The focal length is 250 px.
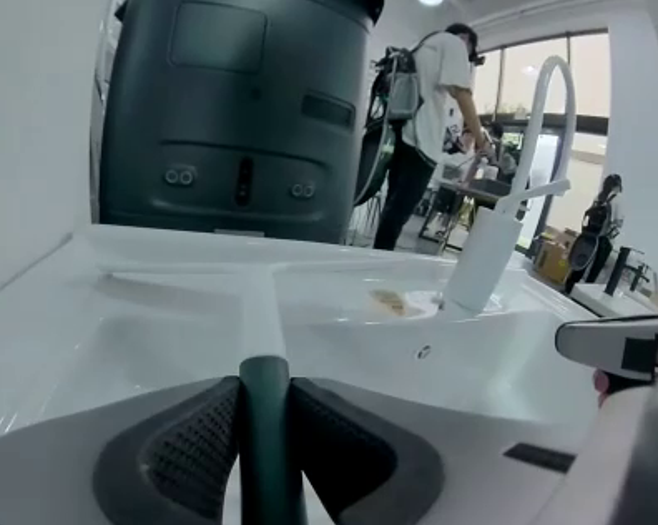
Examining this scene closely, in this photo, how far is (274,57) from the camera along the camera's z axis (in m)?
0.35

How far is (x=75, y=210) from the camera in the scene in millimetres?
171

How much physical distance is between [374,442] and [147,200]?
465mm

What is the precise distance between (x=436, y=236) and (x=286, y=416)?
364.1cm

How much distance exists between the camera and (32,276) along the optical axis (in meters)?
0.10

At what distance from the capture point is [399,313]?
0.25m

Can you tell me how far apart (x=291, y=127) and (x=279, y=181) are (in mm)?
103

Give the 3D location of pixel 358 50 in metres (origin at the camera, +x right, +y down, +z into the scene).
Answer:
(0.083, -0.429, 0.433)

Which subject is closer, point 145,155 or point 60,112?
point 60,112

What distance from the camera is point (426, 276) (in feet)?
1.08

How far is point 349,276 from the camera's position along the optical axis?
27.3cm

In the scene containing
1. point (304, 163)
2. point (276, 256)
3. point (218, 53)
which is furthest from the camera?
point (304, 163)

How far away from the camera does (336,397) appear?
9.1 cm

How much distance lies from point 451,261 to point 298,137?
33.0cm

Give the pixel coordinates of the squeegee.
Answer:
(270, 499)

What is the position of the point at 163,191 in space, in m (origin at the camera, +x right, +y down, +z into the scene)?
(-0.280, -0.125, 0.360)

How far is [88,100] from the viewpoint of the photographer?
155 mm

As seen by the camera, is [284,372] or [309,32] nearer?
[284,372]
